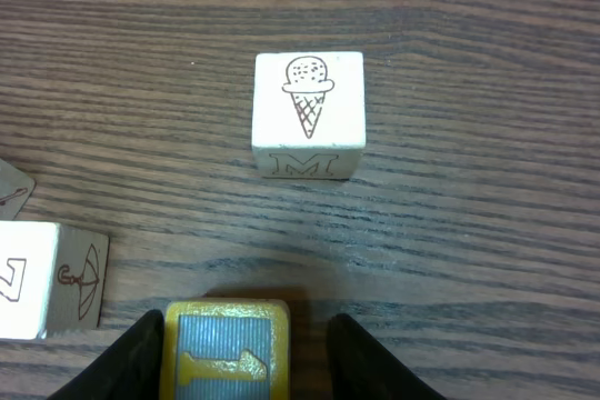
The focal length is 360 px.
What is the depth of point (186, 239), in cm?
12.3
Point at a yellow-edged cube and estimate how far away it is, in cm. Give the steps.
Location: (227, 347)
Edges: (163, 349), (289, 349)
Apparent size = 289 − 163 = 126 px
Physical size ≈ 2.9 cm
Distance = focal length × physical size / apparent size = 360 × 2.9 / 126 = 8.3 cm
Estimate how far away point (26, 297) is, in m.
0.092
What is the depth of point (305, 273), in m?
0.116
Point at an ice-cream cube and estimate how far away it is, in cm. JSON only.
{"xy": [309, 100], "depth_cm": 9.7}
